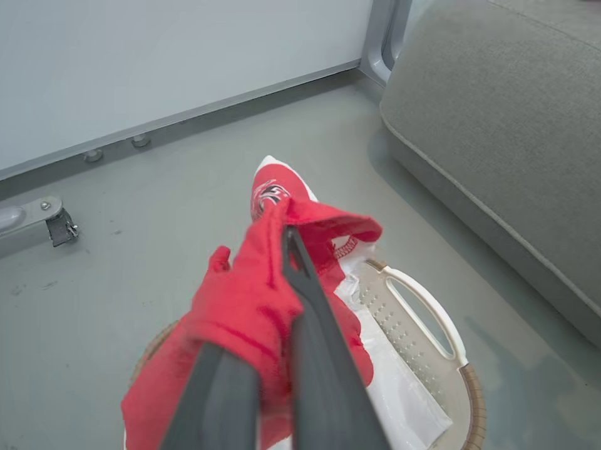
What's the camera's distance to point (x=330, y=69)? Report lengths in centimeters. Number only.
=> 72.6
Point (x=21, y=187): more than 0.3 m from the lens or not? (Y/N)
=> Y
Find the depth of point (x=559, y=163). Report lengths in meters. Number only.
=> 0.356
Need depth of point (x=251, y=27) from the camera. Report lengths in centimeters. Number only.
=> 54.5
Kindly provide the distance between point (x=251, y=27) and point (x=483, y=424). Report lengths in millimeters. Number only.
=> 653
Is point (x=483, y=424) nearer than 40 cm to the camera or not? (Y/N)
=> Y
